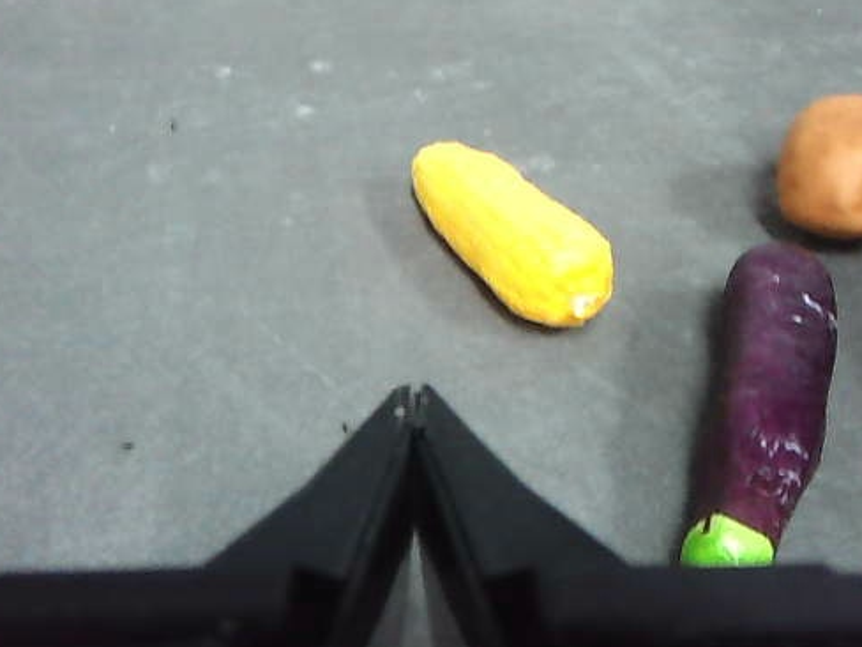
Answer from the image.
Would you say the eggplant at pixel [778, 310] is less than 35cm from the gripper's fingertips? Reply YES or NO. YES
How far are you from the tan potato? Measure from the fingertips. In cm, please. Reply in plain English. Right now, the tan potato is 28.9cm from the gripper tips.
